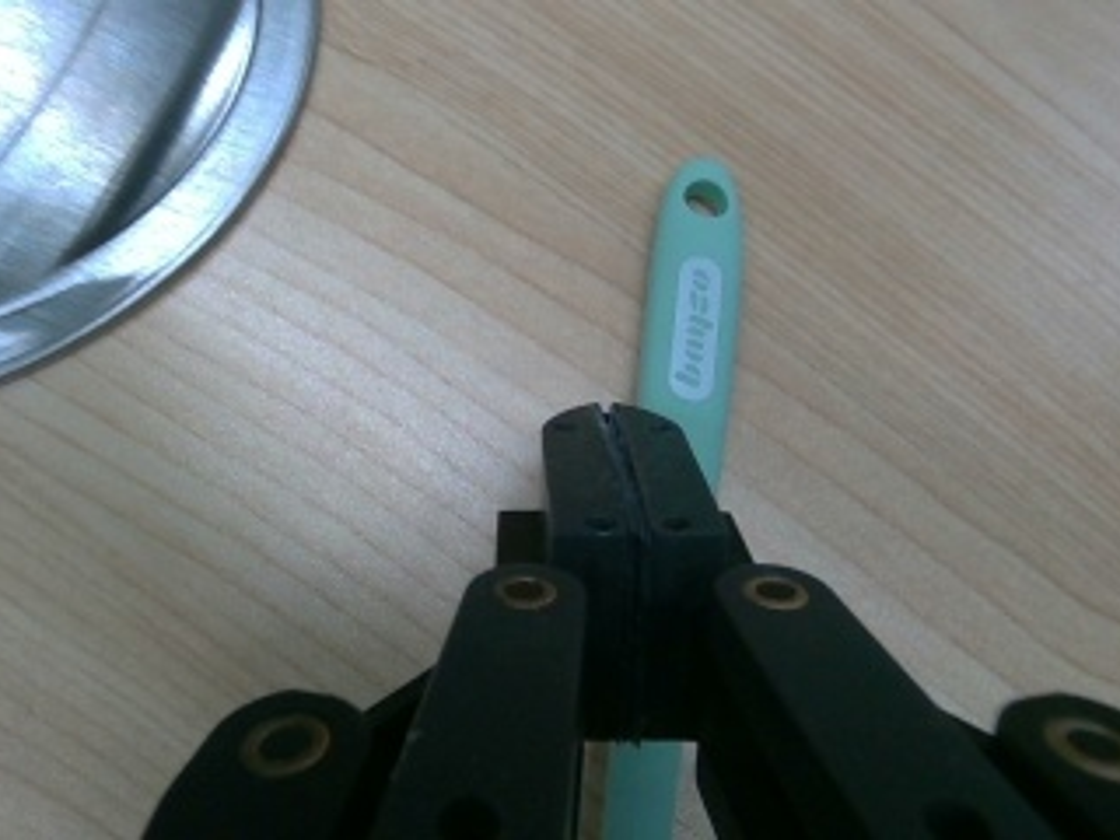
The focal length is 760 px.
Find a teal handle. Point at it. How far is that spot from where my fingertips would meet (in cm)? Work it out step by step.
Where the fingertips would meet: at (601, 463), depth ≈ 11.2 cm
Teal handle: at (687, 341), depth ≈ 12.0 cm
Ahead = object depth - fingertip depth = 12.0 - 11.2 = 0.8 cm
Right of the fingertips ≈ 1.4 cm
Down from the fingertips ≈ -1.9 cm
Total distance = √(ahead² + right² + down²) = √(0.8² + 1.4² + (-1.9)²) = 2.5 cm
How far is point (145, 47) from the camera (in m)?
0.129
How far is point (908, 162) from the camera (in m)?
0.142
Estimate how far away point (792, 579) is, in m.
0.071
